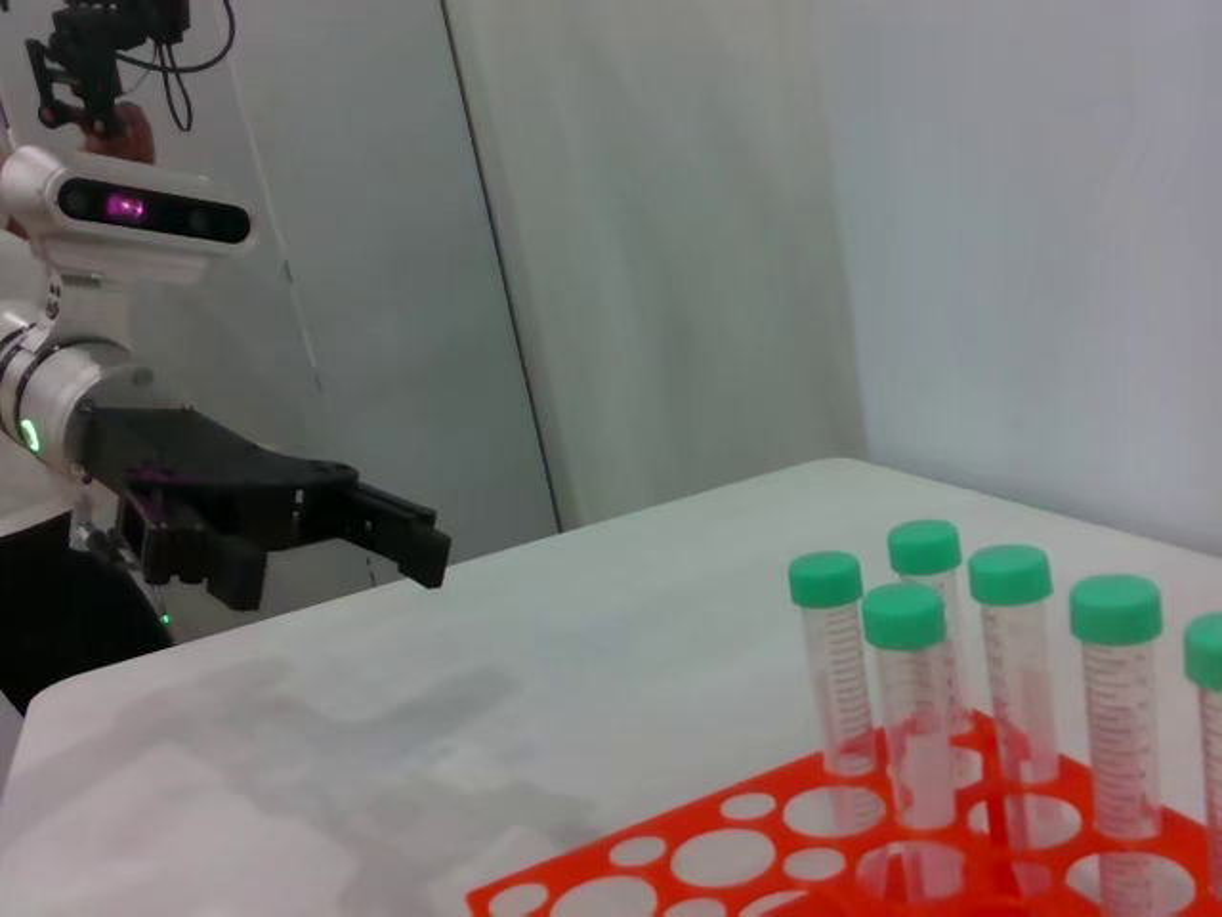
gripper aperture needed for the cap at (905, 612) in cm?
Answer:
about 2.1 centimetres
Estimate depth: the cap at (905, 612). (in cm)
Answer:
about 31.1 centimetres
